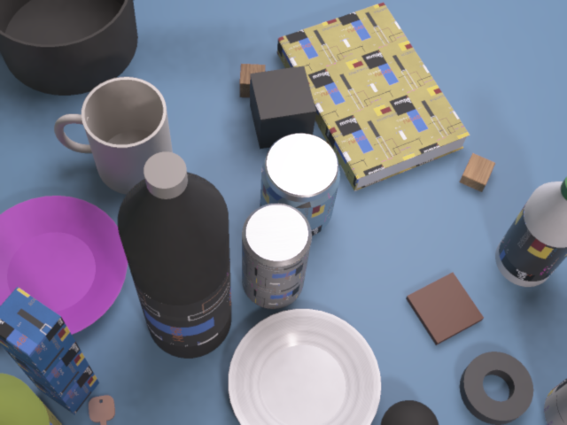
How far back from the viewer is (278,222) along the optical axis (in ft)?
2.563

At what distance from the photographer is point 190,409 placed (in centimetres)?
82.0

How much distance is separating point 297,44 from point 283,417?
0.441 m

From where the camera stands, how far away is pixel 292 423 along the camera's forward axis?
2.670 feet

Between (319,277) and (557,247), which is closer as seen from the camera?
(557,247)

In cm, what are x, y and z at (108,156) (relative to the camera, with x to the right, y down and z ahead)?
(-18.1, -5.8, 85.4)

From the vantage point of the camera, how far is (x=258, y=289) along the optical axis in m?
0.829

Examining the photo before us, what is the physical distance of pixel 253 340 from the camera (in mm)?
837

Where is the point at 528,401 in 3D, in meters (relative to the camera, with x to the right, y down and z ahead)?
(0.243, 0.187, 0.819)

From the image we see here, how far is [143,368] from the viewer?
0.836m

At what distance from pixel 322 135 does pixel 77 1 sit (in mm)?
359

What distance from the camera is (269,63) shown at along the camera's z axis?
3.329ft

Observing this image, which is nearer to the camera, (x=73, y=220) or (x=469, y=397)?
(x=469, y=397)

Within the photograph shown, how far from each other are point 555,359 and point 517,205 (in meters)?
0.181

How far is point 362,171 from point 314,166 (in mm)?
98

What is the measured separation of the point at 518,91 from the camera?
3.321 feet

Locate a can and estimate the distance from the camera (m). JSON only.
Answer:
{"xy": [275, 255], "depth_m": 0.766}

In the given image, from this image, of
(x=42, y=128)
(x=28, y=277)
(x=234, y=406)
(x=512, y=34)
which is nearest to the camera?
(x=234, y=406)
